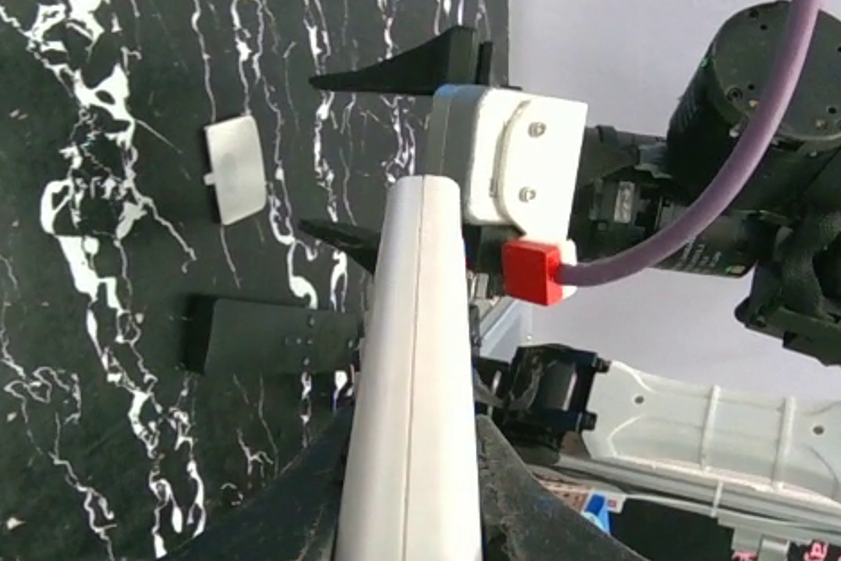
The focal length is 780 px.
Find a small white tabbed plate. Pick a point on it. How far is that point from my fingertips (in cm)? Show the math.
Where the fingertips would meet: pixel (413, 422), depth ~ 14.9 cm
Small white tabbed plate: pixel (236, 171), depth ~ 38.9 cm
Forward = object depth - fingertip depth = 38.9 - 14.9 = 24.0 cm
Right of the fingertips ~ -9.3 cm
Down from the fingertips ~ -9.7 cm
Distance = sqrt(forward**2 + right**2 + down**2) = sqrt(24.0**2 + (-9.3)**2 + (-9.7)**2) = 27.5 cm
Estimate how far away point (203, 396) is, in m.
0.395
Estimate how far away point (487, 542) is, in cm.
9.2
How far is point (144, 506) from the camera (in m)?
0.368
